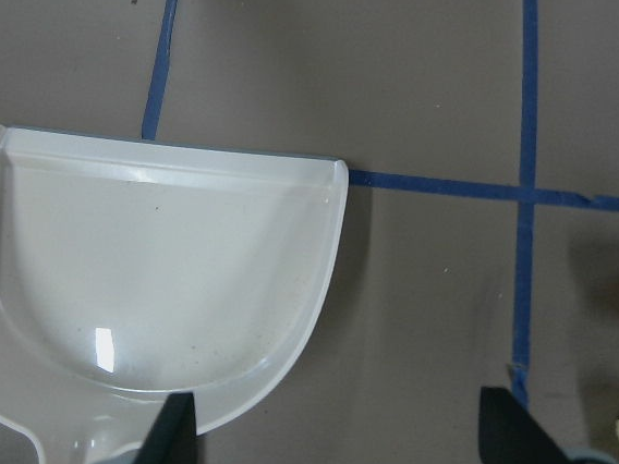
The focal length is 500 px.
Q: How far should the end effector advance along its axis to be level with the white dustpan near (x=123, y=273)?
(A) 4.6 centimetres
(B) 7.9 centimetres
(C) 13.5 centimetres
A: (C) 13.5 centimetres
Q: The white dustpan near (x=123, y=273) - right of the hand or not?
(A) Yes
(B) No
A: (B) No
